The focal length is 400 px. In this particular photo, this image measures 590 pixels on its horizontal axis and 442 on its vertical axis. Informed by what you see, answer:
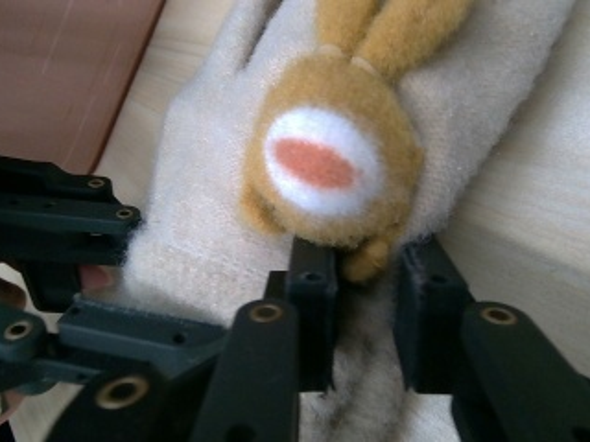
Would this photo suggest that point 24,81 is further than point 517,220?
Yes

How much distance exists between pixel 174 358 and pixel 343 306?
0.141 feet

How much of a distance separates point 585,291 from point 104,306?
0.374 feet

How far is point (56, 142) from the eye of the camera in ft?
0.67

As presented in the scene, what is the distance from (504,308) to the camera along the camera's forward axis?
0.06 m

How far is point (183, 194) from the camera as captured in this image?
0.12 metres

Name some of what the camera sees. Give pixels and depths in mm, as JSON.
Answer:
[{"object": "orange plush animal", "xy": [334, 166], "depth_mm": 87}]

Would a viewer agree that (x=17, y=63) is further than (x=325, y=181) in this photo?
Yes

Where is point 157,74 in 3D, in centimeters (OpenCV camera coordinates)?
(-7.1, -7.7, 21.3)

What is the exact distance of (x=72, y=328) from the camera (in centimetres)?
9.8

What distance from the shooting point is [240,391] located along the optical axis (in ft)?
0.16

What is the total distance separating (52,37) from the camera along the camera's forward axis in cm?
18.7

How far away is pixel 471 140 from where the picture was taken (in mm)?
78

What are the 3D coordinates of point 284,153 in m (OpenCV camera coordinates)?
(-0.002, -0.015, 0.091)

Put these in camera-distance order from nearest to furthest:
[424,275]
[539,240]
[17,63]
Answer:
[424,275], [539,240], [17,63]

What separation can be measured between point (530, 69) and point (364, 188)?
0.04 meters

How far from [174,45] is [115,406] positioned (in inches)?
7.85

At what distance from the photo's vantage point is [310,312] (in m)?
0.07
